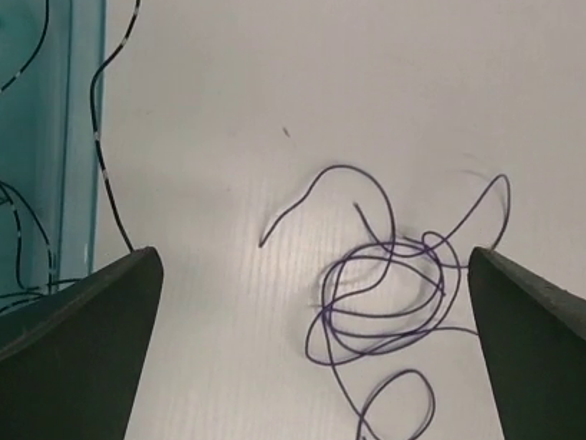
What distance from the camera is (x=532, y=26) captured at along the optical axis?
0.402 metres

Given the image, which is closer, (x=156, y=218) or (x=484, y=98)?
(x=156, y=218)

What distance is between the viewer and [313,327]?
1.186ft

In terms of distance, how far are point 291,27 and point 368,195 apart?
11.9 centimetres

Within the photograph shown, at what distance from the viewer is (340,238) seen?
36.5 centimetres

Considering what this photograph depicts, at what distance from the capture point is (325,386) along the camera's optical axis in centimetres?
36.5

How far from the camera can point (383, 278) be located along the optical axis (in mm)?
372

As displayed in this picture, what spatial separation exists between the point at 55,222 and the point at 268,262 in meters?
0.125

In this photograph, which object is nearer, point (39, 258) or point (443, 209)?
point (39, 258)

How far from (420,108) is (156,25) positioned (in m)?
0.179

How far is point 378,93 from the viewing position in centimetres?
37.1

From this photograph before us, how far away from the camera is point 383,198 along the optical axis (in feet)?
1.224

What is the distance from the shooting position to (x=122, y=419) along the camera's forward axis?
0.126 meters

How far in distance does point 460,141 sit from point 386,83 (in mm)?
68

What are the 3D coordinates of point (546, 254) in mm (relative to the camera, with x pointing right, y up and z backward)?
(187, -25, -408)

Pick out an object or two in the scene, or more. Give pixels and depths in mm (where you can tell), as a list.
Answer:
- purple cables (387, 288)
- teal tray (79, 58): 253 mm

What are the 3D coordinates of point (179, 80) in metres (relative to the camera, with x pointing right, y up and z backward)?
(-0.068, 0.084, -0.338)

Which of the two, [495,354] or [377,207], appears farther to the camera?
[377,207]
